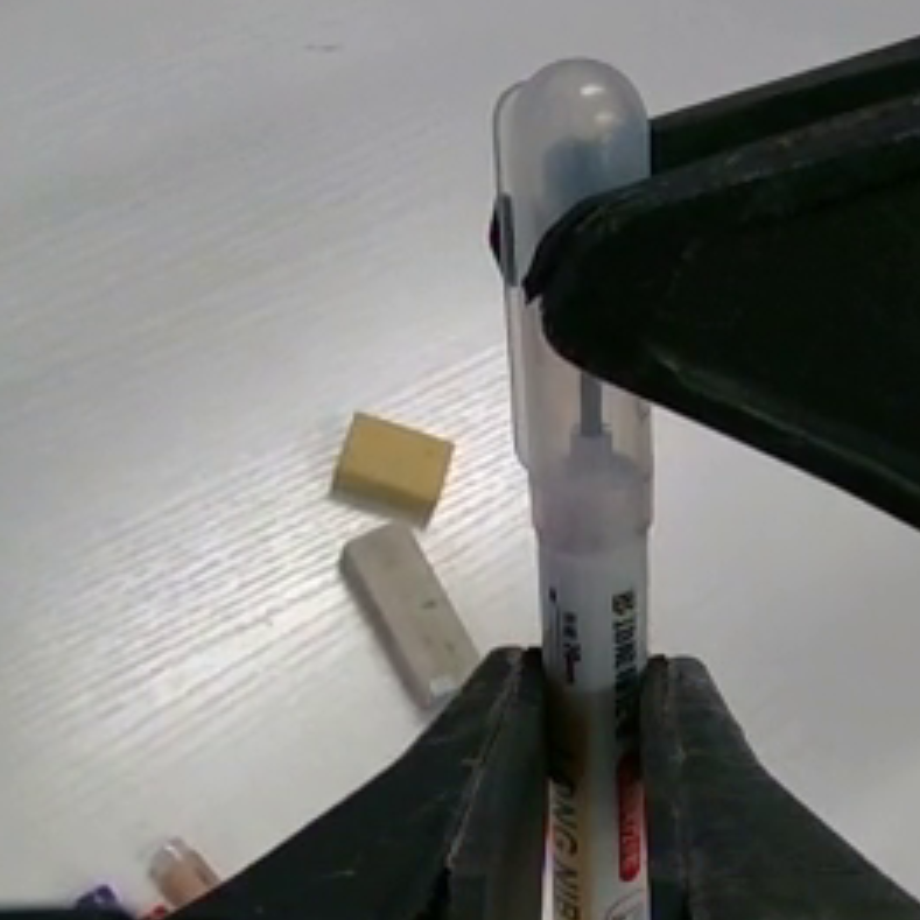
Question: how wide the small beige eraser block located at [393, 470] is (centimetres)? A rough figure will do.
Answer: 3 cm

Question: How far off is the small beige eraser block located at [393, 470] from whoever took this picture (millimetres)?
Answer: 414 mm

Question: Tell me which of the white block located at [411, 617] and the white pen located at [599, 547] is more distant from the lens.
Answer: The white block

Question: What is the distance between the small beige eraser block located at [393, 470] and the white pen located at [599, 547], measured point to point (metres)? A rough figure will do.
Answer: 0.29 m

